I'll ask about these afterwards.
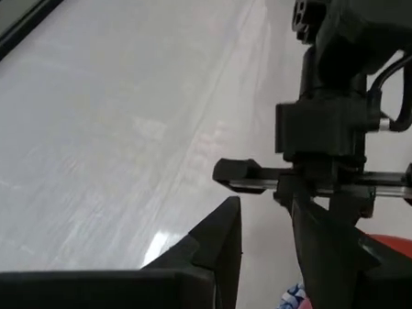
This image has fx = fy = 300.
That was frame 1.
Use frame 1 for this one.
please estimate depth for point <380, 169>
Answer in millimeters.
407 mm
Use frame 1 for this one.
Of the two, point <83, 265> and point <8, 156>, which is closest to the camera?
Point <83, 265>
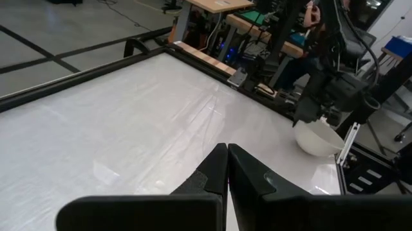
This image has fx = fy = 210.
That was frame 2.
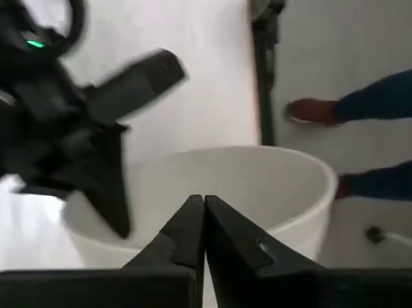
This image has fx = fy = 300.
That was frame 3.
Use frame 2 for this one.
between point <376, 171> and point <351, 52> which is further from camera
Point <376, 171>
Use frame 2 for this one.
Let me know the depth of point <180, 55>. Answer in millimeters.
820 mm
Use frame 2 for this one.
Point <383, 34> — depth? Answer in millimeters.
3190 mm
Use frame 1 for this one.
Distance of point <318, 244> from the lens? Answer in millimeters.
76 mm
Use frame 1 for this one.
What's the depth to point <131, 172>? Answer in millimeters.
417 mm
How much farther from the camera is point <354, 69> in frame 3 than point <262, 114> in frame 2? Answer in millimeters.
551 mm
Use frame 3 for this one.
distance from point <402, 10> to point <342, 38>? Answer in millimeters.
308 mm
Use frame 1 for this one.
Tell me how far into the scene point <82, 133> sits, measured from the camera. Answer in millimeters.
443 mm
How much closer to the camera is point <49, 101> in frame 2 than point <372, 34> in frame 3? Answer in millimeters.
883 mm
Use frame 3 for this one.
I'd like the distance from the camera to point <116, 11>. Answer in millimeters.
359 mm
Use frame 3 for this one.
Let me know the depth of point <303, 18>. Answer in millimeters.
1293 mm
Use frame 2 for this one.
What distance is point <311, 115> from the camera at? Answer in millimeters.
521 mm
